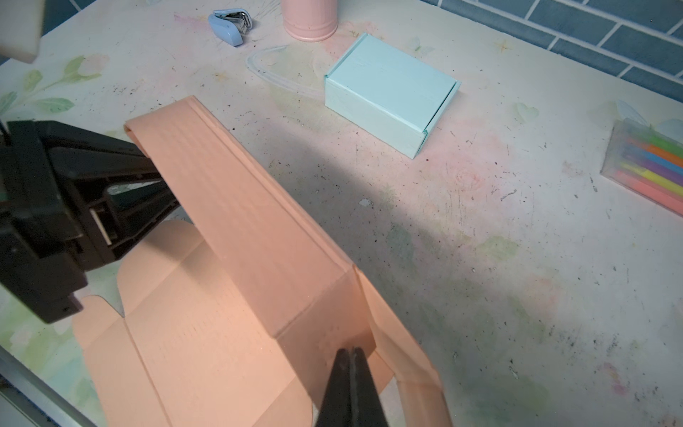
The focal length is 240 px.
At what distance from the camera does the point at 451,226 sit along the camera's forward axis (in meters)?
0.30

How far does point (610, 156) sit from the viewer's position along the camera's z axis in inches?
13.24

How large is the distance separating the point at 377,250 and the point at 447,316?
0.325 feet

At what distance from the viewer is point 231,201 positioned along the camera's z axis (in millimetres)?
108

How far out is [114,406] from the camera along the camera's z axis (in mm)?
194

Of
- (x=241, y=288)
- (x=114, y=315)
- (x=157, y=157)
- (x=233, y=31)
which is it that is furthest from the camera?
(x=233, y=31)

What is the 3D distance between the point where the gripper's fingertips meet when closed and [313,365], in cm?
1.3

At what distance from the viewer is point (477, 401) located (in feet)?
0.77

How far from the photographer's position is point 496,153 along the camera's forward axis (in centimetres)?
33.9

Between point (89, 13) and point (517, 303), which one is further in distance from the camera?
point (89, 13)

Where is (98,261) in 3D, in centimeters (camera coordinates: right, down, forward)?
(-14.6, 2.0, 14.1)

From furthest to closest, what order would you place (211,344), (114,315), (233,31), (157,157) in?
(233,31), (114,315), (211,344), (157,157)

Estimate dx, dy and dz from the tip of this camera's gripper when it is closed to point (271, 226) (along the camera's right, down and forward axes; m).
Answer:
(-0.031, -0.049, 0.008)

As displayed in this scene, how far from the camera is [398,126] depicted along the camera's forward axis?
30.3cm

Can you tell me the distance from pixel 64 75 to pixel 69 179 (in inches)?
16.38

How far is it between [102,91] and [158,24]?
147 millimetres

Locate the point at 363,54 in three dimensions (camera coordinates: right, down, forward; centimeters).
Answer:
(2.2, -21.9, 33.3)

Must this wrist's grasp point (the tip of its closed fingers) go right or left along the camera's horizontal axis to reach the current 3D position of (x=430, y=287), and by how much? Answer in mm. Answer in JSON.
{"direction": "right", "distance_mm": 94}

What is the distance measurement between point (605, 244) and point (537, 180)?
0.10 m

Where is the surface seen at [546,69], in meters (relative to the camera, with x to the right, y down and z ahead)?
(0.333, -0.242, 0.403)

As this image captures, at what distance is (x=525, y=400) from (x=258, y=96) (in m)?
0.47

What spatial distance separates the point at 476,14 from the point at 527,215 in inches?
15.58

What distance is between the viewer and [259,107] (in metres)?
0.35

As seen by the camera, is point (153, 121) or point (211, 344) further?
point (211, 344)

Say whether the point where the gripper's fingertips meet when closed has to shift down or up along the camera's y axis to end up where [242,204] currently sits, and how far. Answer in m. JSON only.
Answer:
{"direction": "up", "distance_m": 0.058}

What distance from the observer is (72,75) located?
1.163ft

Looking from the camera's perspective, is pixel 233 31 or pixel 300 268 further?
pixel 233 31
